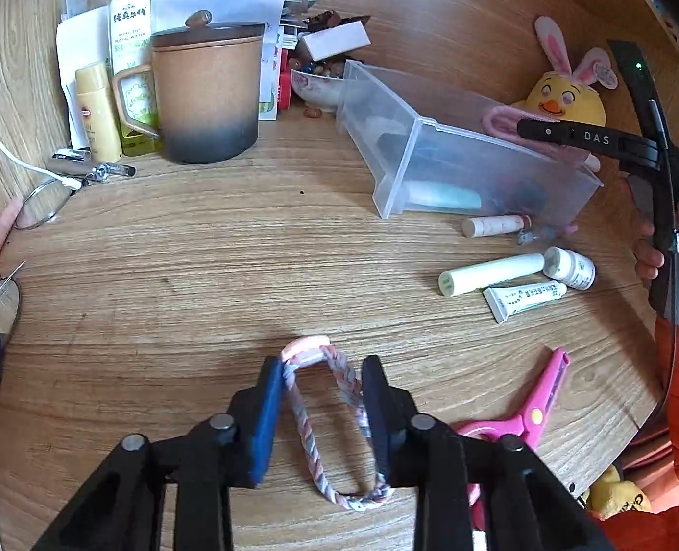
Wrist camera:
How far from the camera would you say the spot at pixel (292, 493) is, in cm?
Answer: 9.4 cm
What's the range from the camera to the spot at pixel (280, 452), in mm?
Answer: 105 mm
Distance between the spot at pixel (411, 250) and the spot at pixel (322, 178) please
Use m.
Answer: 0.092 m
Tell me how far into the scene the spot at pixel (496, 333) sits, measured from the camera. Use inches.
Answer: 6.4 in
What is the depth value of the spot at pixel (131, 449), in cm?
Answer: 5.5 cm
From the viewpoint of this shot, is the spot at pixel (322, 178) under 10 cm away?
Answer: no
